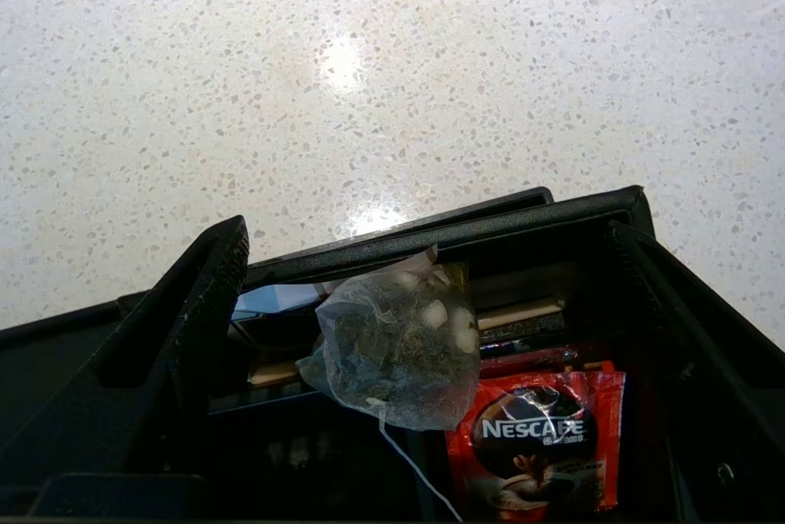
Scanning this image left to right, as in English, would you reach the black organizer box at pixel [586, 216] before or after the centre? Return JSON. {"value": "after"}
In an upside-down mirrored copy of this picture, flipped only top to bottom, which half holds the black organizer box at pixel [586, 216]: right or left? Return JSON. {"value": "right"}
